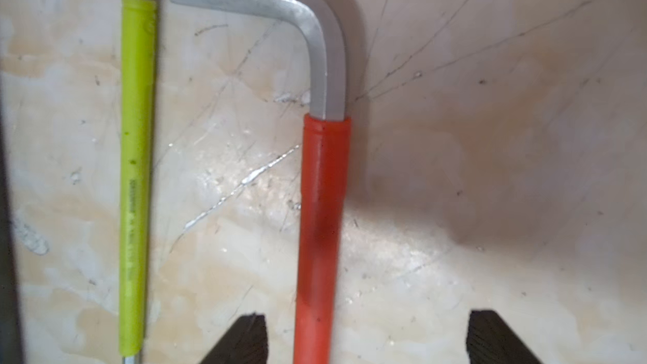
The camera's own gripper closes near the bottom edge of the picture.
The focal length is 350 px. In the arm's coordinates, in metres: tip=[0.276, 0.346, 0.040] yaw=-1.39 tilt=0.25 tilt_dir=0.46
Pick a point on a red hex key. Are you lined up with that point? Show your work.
Red hex key: pixel (319, 241)
Going straight down, the gripper lands at: (367, 279)
Offset right in the picture ≈ -0.015 m
Offset up in the picture ≈ 0.018 m
Picture right, in the arm's axes = (cos(yaw), sin(yaw)) = (cos(-1.39), sin(-1.39)) = (0.180, -0.984)
Picture up, in the arm's axes = (-sin(yaw), cos(yaw)) = (0.984, 0.180)
Move = offset right × picture right + offset up × picture up = -0.015 × (0.180, -0.984) + 0.018 × (0.984, 0.180) = (0.015, 0.018) m
Target = tip + move = (0.276, 0.346) + (0.015, 0.018) = (0.291, 0.364) m
Distance to move = √(0.015² + 0.018²) = 0.023 m
Lined up (within 0.02 m)? 0.023 ≥ 0.02, so no
